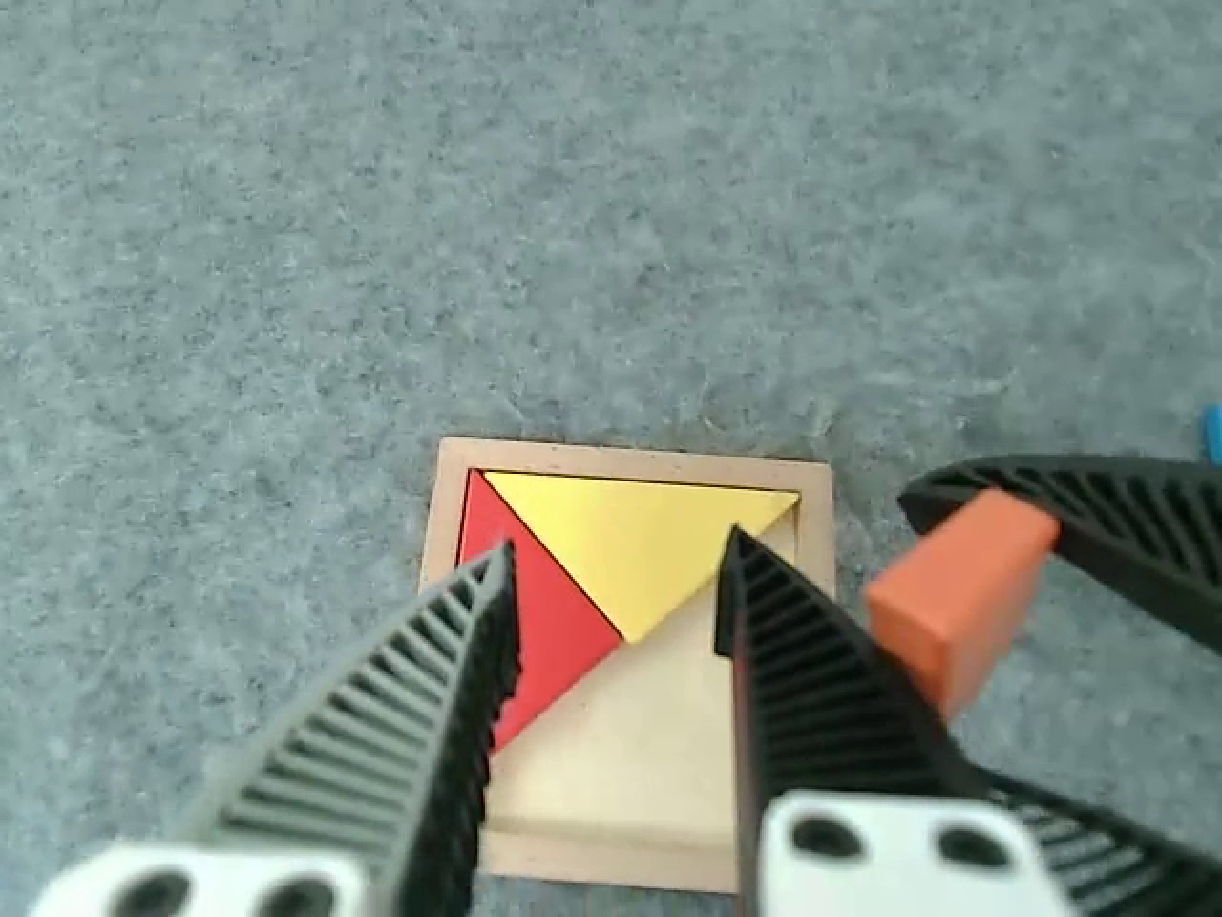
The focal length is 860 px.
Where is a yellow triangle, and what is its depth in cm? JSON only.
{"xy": [638, 543], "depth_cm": 25.4}
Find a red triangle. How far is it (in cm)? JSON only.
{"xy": [566, 631], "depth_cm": 24.3}
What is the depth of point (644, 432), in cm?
27.6
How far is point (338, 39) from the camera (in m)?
0.33
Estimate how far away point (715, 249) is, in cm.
30.2
